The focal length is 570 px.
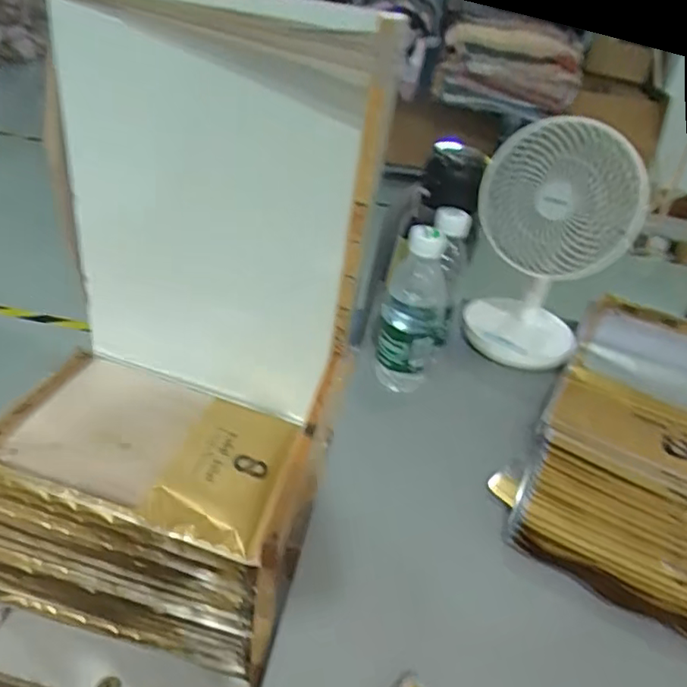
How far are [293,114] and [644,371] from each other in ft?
1.663

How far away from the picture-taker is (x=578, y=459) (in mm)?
509

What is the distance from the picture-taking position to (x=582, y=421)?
56.4 centimetres

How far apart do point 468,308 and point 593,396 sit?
193 mm

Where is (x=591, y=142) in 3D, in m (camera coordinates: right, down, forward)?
(0.251, -0.203, 0.577)

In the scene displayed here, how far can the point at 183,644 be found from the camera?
69.2 centimetres

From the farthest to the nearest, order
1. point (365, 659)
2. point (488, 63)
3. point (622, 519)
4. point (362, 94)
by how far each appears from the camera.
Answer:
point (488, 63) → point (362, 94) → point (622, 519) → point (365, 659)

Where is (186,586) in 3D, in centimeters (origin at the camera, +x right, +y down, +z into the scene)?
(-17.2, 26.8, 62.8)

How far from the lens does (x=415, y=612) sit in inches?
17.68

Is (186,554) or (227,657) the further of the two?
(227,657)

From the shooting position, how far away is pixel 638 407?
61.9cm

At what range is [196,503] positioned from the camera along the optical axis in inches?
24.40

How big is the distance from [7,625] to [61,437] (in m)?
0.271

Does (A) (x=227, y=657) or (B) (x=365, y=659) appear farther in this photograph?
(A) (x=227, y=657)

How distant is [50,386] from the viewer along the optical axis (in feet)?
2.328

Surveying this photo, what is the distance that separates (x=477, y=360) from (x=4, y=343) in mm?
1601

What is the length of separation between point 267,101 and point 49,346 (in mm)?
1426

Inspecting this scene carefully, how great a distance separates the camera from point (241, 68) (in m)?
0.544

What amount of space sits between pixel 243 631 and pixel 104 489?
22.6 centimetres

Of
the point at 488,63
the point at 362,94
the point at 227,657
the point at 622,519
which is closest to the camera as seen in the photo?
the point at 622,519

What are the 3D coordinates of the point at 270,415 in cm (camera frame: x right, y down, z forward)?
(-9.9, 9.7, 77.5)

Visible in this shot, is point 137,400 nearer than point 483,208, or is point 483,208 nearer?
point 483,208

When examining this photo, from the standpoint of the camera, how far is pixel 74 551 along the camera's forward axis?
63.3cm
